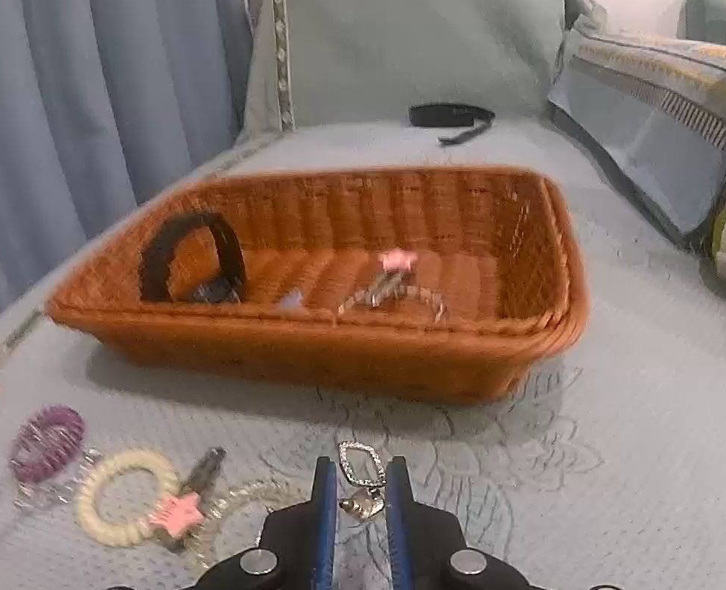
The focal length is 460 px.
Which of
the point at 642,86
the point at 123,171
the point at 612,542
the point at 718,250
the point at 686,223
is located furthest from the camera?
the point at 123,171

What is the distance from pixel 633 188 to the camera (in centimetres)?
49.3

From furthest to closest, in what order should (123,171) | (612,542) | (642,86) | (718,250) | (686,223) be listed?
(123,171), (642,86), (686,223), (718,250), (612,542)

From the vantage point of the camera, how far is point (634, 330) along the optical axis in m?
0.26

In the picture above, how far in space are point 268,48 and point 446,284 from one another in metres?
1.03

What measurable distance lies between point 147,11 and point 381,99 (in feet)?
1.87

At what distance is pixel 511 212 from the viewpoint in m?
0.30

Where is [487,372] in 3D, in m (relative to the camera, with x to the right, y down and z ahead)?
(0.051, 0.031, 0.180)

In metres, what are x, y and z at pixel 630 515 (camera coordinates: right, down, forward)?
(0.110, 0.086, 0.148)

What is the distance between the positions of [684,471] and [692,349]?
0.11 m

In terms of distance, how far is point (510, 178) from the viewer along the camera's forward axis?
296mm

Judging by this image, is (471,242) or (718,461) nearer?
(718,461)

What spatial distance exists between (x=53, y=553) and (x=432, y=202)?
12.30 inches

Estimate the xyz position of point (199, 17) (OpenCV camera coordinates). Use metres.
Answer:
(-0.403, -0.720, 0.959)

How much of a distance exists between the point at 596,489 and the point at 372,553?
3.83 inches

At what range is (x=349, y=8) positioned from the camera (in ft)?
3.21

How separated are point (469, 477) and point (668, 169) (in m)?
0.43

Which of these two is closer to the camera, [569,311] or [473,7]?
[569,311]

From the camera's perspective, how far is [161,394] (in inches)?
9.55

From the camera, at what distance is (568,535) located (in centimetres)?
14.6

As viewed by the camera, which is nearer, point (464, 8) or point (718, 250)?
point (718, 250)

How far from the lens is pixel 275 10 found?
1.01 meters

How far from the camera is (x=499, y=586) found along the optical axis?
0.07 meters
